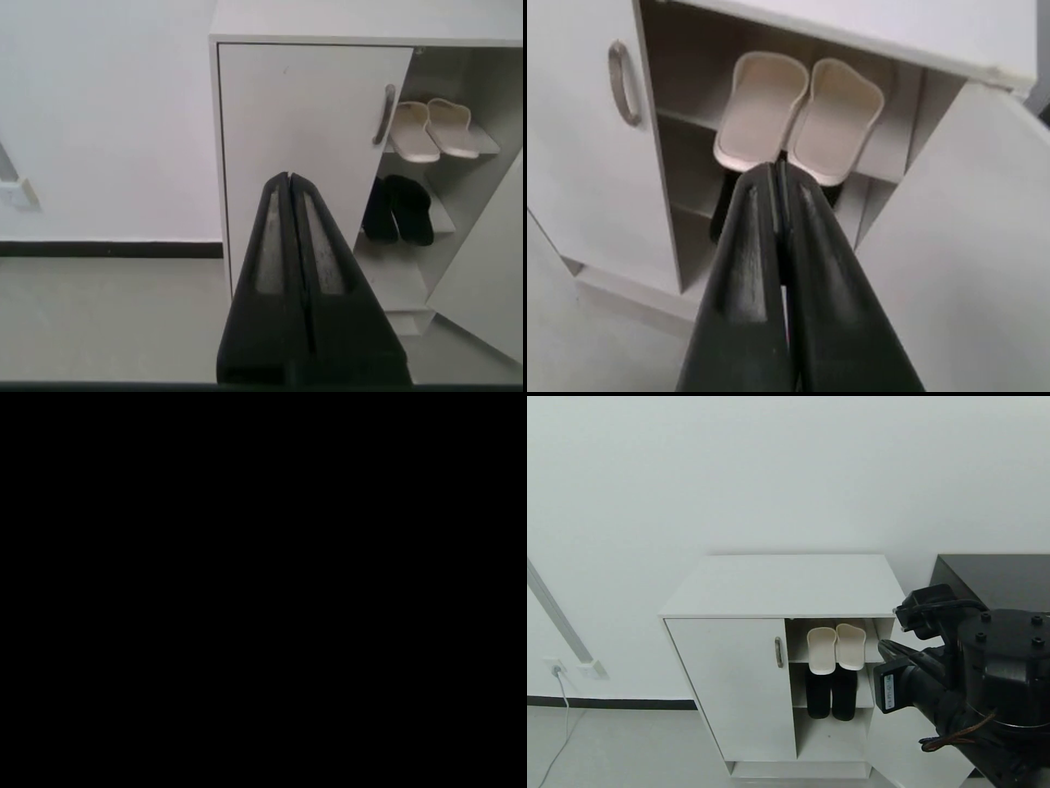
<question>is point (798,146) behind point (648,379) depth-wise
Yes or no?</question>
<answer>no</answer>
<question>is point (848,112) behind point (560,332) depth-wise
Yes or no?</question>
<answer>no</answer>
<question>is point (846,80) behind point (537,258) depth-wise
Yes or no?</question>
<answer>no</answer>
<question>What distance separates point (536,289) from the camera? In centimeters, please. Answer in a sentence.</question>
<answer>From the viewpoint of this photo, point (536,289) is 105.1 centimetres away.</answer>
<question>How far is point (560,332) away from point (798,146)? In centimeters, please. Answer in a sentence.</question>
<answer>The actual distance between point (560,332) and point (798,146) is close to 77.6 centimetres.</answer>
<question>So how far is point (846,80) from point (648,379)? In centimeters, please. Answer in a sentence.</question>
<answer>The real-world distance between point (846,80) and point (648,379) is approximately 75.0 centimetres.</answer>
